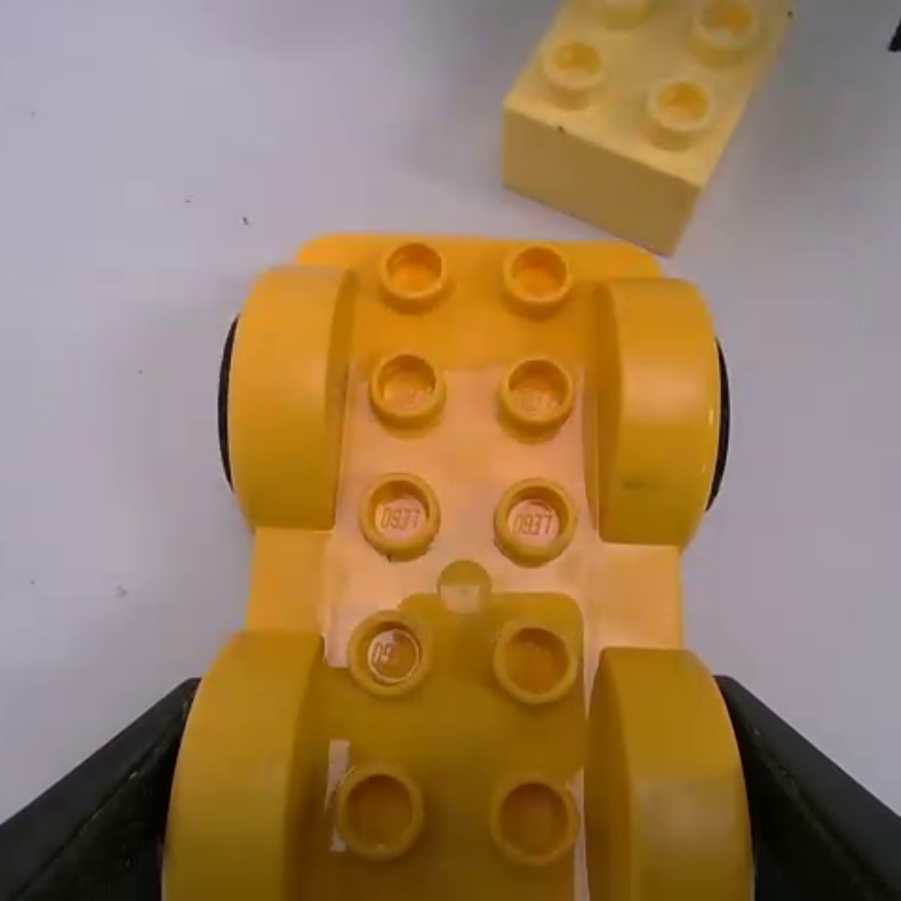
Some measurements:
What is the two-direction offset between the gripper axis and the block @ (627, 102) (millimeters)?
right 27 mm; up 72 mm
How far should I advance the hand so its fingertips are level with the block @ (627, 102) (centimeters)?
5.0 cm
